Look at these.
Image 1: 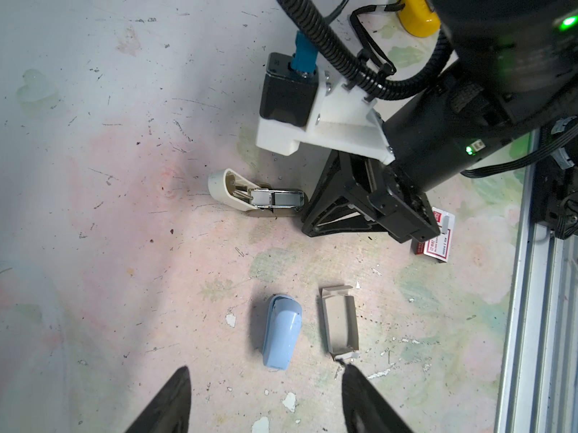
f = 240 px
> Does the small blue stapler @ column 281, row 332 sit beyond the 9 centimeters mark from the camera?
yes
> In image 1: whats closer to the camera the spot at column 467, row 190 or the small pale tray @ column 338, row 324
The small pale tray @ column 338, row 324 is closer.
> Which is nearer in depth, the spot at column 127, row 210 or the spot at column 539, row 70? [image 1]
Closer: the spot at column 539, row 70
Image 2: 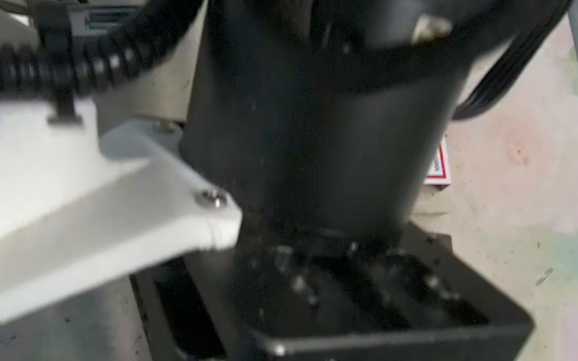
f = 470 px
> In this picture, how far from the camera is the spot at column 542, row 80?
29.4 centimeters, roughly.
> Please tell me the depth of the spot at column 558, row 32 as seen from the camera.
Roughly 30.6 centimeters.
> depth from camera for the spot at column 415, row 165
Roughly 10.5 centimeters.
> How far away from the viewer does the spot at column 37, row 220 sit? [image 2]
I'd say 8.9 centimeters.
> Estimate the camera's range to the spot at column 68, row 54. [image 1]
The spot at column 68, row 54 sits about 24.2 centimeters away.
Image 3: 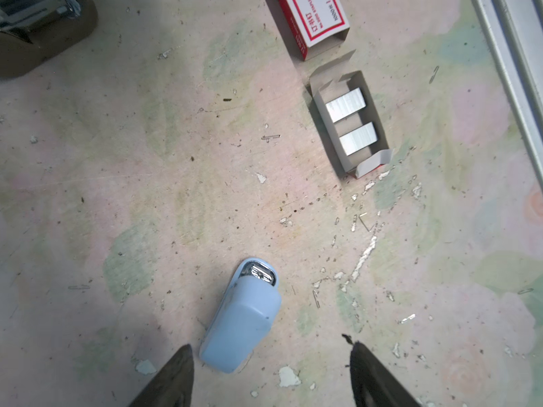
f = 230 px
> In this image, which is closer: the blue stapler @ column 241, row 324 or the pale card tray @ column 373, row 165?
The closer one is the blue stapler.
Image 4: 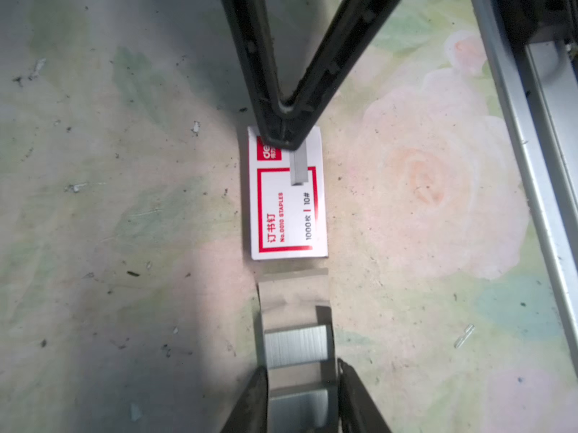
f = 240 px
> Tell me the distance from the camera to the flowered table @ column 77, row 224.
Depth: 11.0 centimeters.
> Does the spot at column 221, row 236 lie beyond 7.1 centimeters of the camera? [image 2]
yes
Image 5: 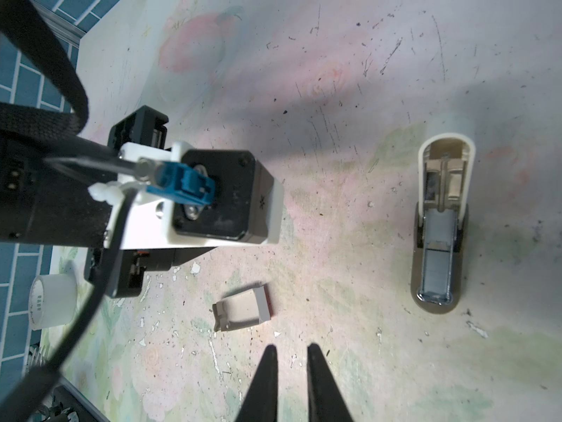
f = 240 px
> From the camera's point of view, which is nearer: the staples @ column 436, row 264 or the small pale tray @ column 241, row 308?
I'd say the staples.
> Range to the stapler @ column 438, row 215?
Estimated at 14.1 centimeters.
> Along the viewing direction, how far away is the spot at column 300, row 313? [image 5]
It's roughly 20.4 centimeters from the lens.
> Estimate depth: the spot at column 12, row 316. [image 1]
It's 18.8 centimeters away.
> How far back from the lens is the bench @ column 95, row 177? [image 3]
Somewhere near 14.1 centimeters.
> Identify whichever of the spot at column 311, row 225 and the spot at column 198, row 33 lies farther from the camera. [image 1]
Probably the spot at column 198, row 33.
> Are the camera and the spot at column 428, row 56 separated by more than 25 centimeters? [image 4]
no
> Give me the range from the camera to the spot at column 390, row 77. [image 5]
It's 19.0 centimeters away.
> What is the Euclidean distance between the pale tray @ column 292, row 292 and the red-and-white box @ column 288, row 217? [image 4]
2.7 centimeters or so.
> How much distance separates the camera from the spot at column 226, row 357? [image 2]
Close to 9.4 centimeters.
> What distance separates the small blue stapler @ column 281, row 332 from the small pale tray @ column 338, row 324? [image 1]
Best guess: 7.5 centimeters.
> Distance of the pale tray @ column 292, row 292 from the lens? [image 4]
Estimated at 9.1 centimeters.
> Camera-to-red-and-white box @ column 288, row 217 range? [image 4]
The depth is 9.6 centimeters.
